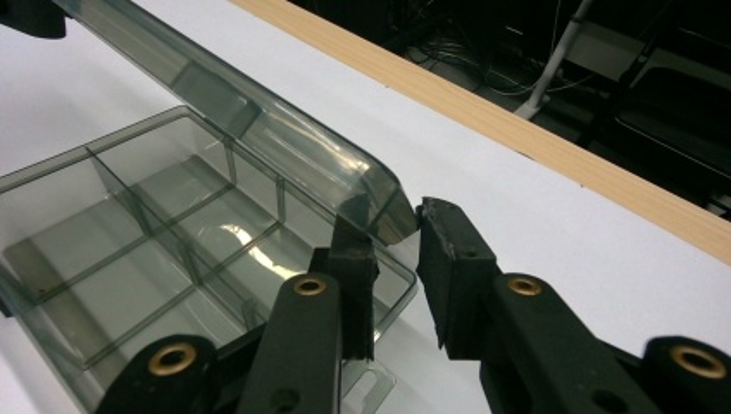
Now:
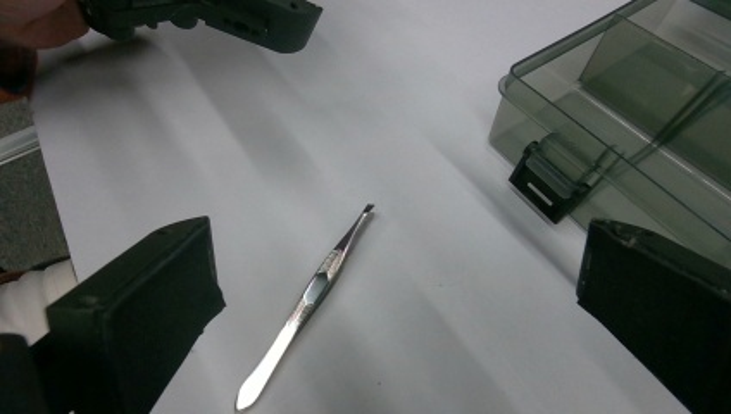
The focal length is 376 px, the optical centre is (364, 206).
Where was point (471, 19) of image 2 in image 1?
[52, 142]
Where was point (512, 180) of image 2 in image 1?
out of view
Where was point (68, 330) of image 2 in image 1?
on the gripper
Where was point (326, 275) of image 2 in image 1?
out of view
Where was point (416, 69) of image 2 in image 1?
out of view
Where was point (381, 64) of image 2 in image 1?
out of view
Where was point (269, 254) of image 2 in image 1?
out of view
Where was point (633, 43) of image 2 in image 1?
[100, 167]
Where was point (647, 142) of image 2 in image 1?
[144, 234]
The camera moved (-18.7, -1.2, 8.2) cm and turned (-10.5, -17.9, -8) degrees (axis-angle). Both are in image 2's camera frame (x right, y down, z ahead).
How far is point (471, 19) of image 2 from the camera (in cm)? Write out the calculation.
Same point in image 1: (52, 142)
Lens distortion: small
Corrected for the turn = (52, 142) rotated by (10.5, 17.9, 8) degrees = (217, 55)
Parallax in x = 217 - 471 = -254 px
Pixels from centre = 217 - 364 = -147 px
Depth = (focal length * move right - pixels from centre * move ahead) / parallax = (376 * (-18.7) - (-147) * 8.2) / (-254) = (-7031.2 - (-1205.4)) / (-254) = -5825.8 / (-254) = 22.9 cm
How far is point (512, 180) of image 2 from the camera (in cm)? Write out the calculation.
Same point in image 1: out of view, so can't triangulate
Depth ~ 15.8 cm
